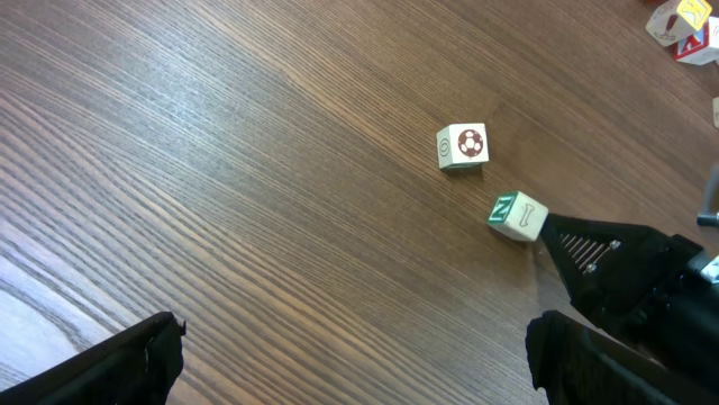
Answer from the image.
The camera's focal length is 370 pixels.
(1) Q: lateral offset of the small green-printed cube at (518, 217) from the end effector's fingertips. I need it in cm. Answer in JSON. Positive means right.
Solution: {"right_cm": 12.2}
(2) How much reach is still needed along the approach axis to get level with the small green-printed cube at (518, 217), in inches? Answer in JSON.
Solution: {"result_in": 6.9}
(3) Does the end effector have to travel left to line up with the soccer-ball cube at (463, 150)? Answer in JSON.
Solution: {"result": false}
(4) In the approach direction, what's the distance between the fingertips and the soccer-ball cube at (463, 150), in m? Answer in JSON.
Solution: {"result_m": 0.196}
